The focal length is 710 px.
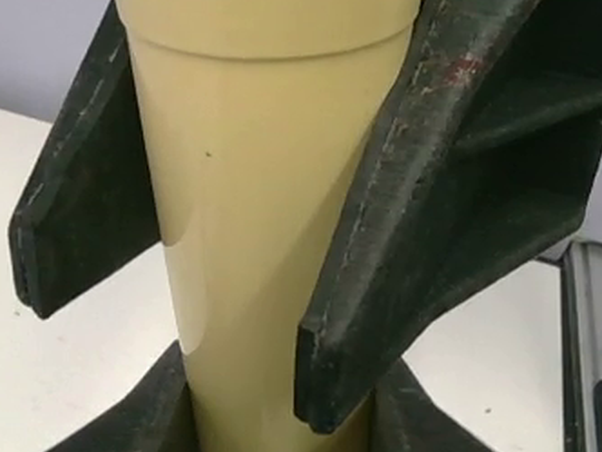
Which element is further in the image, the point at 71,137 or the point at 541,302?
the point at 541,302

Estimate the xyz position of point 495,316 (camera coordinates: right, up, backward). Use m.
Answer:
(0.204, -0.095, -0.732)

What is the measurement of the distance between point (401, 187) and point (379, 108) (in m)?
0.01

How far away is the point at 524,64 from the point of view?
11.6 centimetres

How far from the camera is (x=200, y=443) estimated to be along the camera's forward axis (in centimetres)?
11.7

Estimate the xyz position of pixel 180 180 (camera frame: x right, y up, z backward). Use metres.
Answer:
(-0.014, 0.005, -0.086)

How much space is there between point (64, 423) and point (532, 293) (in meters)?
0.49

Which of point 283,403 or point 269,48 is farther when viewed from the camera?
point 283,403

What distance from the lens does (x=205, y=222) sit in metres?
0.09

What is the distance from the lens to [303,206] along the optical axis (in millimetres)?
83

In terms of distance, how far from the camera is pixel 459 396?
0.65 meters

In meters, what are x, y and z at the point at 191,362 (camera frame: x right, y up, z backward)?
(-0.017, -0.021, -0.107)

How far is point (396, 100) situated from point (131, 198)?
0.04 meters

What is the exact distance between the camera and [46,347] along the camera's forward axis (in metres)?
0.62

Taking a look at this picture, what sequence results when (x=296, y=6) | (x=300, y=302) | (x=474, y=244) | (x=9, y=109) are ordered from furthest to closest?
(x=9, y=109) > (x=474, y=244) > (x=300, y=302) > (x=296, y=6)

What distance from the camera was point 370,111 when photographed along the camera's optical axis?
0.08m

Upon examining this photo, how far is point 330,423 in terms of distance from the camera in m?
0.08

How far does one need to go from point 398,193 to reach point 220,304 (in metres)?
0.03

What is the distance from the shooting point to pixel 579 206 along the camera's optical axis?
129mm

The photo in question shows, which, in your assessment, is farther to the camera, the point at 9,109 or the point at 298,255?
the point at 9,109

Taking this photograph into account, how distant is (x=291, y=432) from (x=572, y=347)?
68.1cm

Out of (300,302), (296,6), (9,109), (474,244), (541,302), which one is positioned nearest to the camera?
(296,6)
